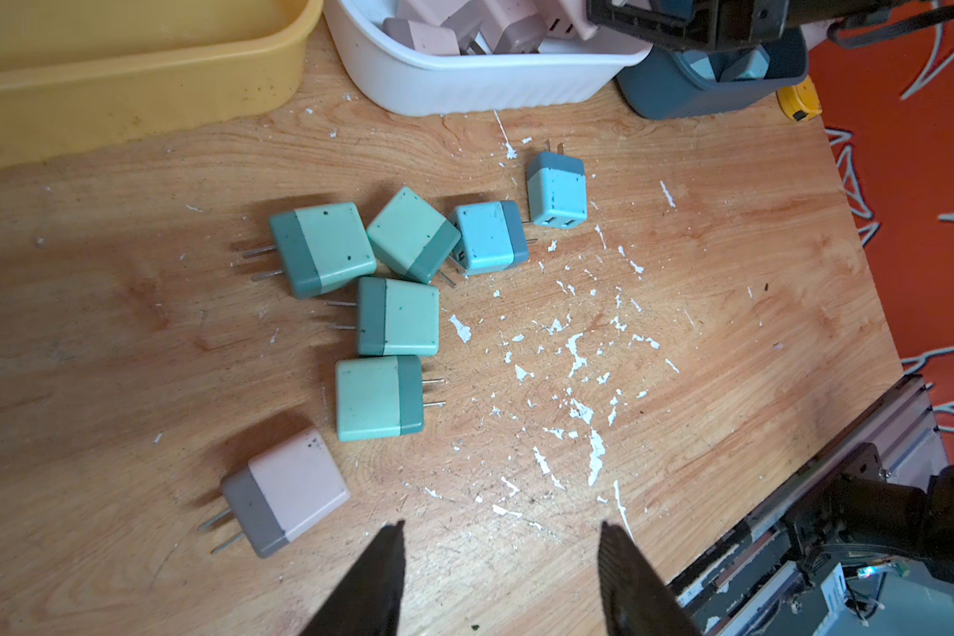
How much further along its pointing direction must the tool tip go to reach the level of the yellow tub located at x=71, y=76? Measured along the approach axis, the fingertips are short of the yellow tub by 10.0 centimetres.
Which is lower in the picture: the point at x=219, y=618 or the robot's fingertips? In the picture, the point at x=219, y=618 appears lower than the robot's fingertips.
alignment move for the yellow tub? Centering the claw on the yellow tub means moving it 15.6 centimetres left and 10.2 centimetres up.
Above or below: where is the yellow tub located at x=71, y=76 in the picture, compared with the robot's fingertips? The yellow tub located at x=71, y=76 appears above the robot's fingertips in the picture.
